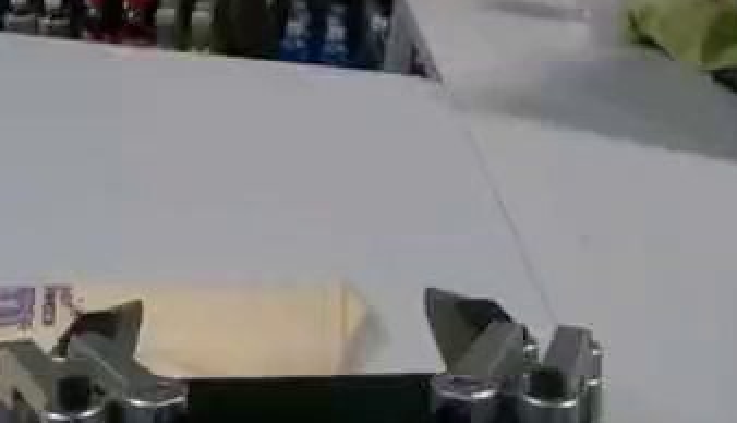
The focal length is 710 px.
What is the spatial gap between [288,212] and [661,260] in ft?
0.728

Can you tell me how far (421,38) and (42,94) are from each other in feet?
1.338

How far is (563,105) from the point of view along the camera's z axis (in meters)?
0.637

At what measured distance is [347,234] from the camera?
1.361ft

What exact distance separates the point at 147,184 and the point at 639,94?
482mm

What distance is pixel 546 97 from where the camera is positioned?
0.652 m

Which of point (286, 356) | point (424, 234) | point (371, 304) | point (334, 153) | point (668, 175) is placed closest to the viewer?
point (286, 356)

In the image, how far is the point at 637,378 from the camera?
0.360 metres

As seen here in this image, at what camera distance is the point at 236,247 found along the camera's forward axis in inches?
15.15

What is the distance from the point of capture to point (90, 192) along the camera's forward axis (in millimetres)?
400

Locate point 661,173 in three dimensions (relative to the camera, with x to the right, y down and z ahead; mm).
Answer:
(211, -29, 552)

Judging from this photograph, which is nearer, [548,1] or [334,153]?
[334,153]

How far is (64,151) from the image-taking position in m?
0.431

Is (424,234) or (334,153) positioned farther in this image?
(334,153)

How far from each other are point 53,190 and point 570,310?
0.963 ft

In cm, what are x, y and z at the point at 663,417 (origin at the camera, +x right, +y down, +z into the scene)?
(12.9, 9.0, 34.3)

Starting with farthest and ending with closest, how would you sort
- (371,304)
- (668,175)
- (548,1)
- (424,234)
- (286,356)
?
(548,1)
(668,175)
(424,234)
(371,304)
(286,356)

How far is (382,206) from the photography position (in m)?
0.446

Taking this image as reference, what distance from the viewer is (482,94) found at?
24.90 inches

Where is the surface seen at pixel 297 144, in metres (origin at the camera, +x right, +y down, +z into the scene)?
(-0.050, -0.046, 0.491)

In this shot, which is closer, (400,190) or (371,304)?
(371,304)

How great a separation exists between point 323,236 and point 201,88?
19.8 cm

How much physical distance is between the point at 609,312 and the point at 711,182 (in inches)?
8.21
